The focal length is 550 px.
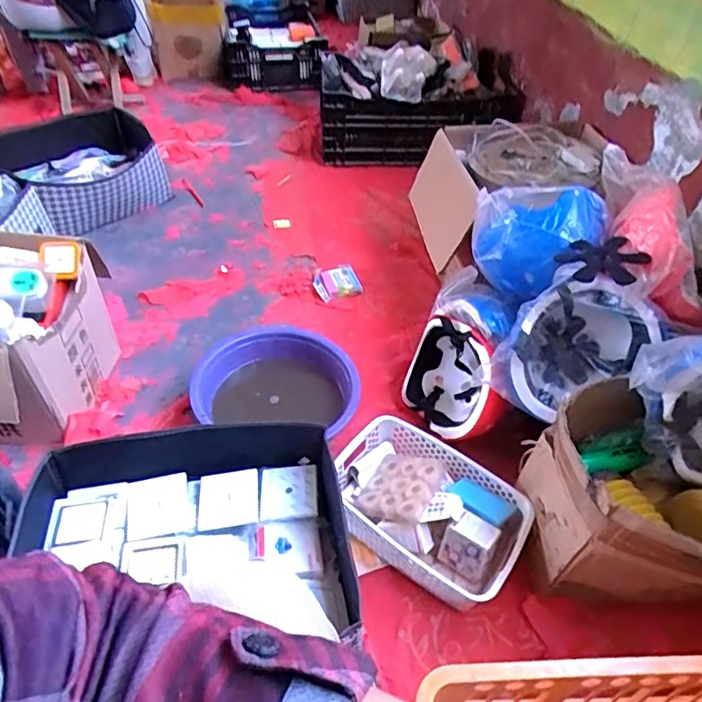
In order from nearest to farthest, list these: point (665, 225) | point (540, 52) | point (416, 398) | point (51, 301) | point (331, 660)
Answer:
point (331, 660) < point (665, 225) < point (51, 301) < point (416, 398) < point (540, 52)

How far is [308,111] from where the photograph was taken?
212.8 centimetres

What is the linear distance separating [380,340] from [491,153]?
1.588 feet

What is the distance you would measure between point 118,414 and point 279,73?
1.598 metres

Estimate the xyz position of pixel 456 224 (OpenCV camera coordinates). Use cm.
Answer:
(21.2, -25.4, 109.7)

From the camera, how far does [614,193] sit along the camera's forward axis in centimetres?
90.9

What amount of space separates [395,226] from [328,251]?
255 mm

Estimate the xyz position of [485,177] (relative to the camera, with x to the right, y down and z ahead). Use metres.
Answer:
(0.280, -0.362, 1.142)

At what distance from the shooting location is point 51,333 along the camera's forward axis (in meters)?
0.905

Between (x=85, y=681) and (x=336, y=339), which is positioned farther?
(x=336, y=339)

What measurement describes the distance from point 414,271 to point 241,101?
1.063 meters

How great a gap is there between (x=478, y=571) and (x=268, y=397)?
47.6 centimetres

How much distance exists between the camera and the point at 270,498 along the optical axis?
0.832 metres

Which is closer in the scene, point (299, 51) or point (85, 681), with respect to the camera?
point (85, 681)

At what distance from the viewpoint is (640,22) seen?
1142mm

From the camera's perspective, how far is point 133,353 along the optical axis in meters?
1.182

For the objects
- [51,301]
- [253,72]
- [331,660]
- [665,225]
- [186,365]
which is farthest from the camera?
[253,72]

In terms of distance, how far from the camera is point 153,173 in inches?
59.64

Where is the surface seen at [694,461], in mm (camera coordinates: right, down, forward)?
(469, 151, 747)

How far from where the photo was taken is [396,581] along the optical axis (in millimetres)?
837

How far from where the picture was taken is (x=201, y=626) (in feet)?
0.887

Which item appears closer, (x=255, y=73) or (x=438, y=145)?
(x=438, y=145)

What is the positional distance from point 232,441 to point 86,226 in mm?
1202
